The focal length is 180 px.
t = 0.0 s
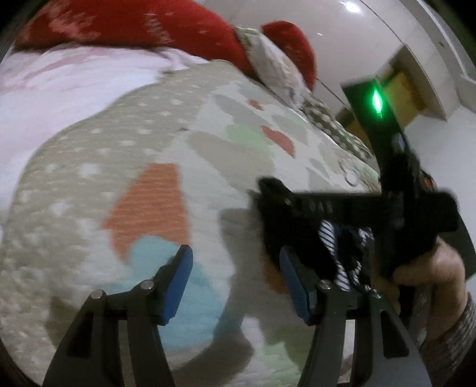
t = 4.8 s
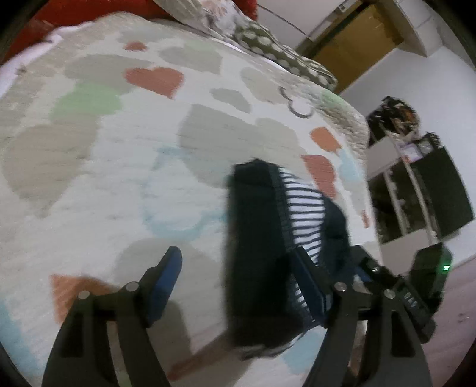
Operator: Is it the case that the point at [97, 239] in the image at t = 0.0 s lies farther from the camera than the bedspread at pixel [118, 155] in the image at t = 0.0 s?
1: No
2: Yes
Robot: 1
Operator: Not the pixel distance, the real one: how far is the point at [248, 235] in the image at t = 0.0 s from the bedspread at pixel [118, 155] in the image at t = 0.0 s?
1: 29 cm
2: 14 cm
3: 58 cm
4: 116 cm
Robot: 2
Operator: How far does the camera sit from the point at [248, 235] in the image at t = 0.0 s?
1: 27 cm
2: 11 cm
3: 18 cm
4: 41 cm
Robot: 3
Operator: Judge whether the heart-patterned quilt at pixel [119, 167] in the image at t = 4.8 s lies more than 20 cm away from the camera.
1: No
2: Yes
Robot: 1
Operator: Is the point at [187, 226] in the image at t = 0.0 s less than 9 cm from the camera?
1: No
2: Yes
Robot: 1
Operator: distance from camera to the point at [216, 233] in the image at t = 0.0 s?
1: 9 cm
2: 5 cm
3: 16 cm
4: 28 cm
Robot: 3
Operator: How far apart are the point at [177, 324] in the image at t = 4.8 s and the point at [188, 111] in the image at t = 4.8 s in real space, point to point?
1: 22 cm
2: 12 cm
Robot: 1
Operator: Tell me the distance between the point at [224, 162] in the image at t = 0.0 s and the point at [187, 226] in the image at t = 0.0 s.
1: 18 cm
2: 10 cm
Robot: 2
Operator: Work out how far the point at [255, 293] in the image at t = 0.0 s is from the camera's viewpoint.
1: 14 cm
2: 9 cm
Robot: 1
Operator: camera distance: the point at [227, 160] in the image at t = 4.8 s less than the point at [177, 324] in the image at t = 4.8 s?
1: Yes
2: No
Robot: 2
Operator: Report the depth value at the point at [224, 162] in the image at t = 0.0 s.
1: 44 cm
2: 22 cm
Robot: 2
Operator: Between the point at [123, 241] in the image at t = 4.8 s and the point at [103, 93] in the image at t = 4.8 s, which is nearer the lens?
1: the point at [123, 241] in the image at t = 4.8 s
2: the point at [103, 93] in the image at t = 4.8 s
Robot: 1
